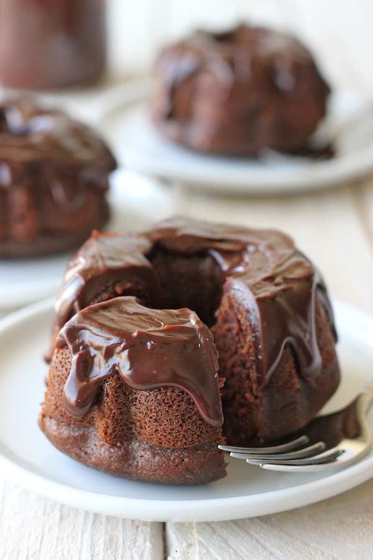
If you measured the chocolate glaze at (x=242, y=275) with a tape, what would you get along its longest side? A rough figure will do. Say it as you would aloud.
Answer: Three inches
